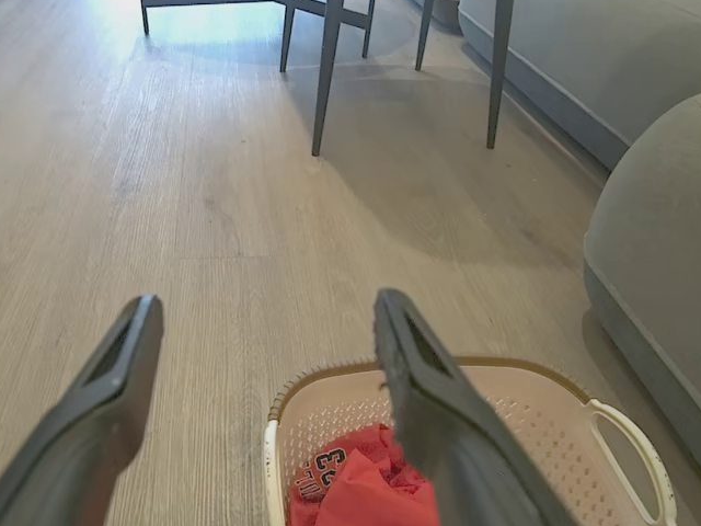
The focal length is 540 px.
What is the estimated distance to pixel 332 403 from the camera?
1.739 feet

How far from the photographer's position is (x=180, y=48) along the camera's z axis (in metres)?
1.56

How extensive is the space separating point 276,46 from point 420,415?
1705mm

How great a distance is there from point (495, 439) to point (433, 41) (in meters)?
1.87

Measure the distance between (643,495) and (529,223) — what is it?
610 millimetres

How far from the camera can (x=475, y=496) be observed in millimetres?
71

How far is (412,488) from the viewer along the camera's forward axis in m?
0.54

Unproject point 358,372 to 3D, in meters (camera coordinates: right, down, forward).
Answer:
(0.006, 0.103, 0.520)

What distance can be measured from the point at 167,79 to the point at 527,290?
108.1 centimetres

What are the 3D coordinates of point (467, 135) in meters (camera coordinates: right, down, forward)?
(0.263, -0.296, 1.250)

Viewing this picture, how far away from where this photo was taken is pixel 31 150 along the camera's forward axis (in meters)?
1.05

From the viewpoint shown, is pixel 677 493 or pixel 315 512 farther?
pixel 677 493

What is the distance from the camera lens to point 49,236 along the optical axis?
852 millimetres

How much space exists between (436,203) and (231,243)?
0.40 meters

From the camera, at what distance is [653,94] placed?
0.98 m

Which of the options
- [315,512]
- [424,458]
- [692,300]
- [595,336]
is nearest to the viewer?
[424,458]

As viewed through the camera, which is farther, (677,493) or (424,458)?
(677,493)

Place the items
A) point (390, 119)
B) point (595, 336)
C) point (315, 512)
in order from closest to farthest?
point (315, 512)
point (595, 336)
point (390, 119)

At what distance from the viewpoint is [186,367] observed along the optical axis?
0.68 m

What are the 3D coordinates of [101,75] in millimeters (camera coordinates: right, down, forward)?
(-692, -525, 1380)

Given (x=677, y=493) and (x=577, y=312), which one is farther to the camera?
(x=577, y=312)

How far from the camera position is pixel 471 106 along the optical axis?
4.528 feet

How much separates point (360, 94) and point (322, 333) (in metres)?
0.84
